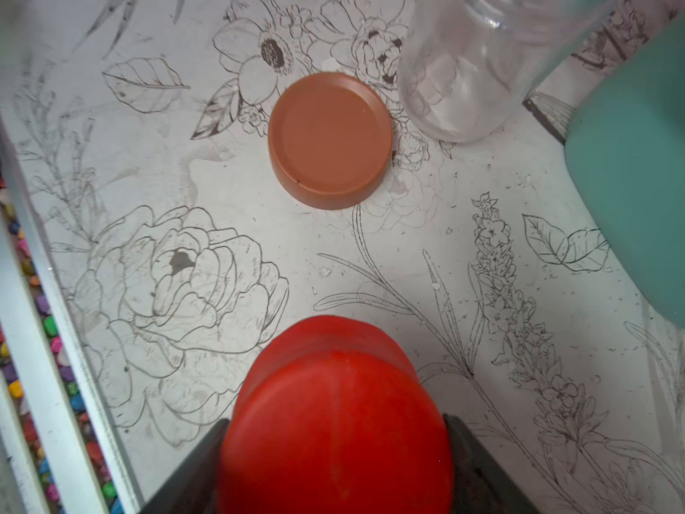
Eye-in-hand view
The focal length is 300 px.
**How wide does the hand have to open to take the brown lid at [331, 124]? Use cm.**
7.9 cm.

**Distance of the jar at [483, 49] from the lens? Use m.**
0.139 m.

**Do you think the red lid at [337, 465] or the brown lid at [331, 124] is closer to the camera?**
The red lid.

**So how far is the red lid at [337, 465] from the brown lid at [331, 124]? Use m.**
0.178 m.

